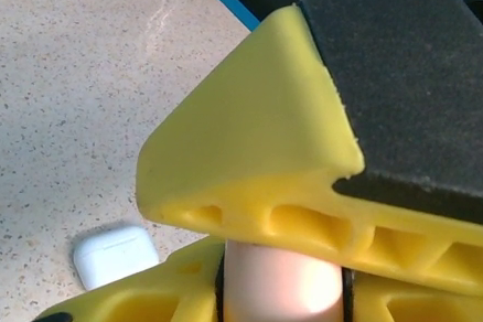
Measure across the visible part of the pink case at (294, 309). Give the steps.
Real size: about 1.9 cm
Opposite edges: (223, 309), (343, 309)
Size in the image = 343 - 223 = 120 px
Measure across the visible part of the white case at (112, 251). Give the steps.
Real size: about 5.8 cm
Opposite edges: (74, 266), (150, 237)
Size in the image = sqrt((150 - 74)^2 + (266 - 237)^2) = 81 px
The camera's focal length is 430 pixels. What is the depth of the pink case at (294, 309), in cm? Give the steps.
Depth = focal length * real size / size in the image = 430 * 1.9 / 120 = 6.8 cm
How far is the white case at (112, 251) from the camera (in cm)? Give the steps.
Depth = focal length * real size / size in the image = 430 * 5.8 / 81 = 30.8 cm
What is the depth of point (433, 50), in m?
0.066
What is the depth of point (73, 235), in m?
0.329
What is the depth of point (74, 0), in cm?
52.1
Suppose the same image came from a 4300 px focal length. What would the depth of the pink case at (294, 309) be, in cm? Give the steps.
Depth = focal length * real size / size in the image = 4300 * 1.9 / 120 = 68.1 cm
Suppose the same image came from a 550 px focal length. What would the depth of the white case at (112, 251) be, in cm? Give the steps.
Depth = focal length * real size / size in the image = 550 * 5.8 / 81 = 39.4 cm
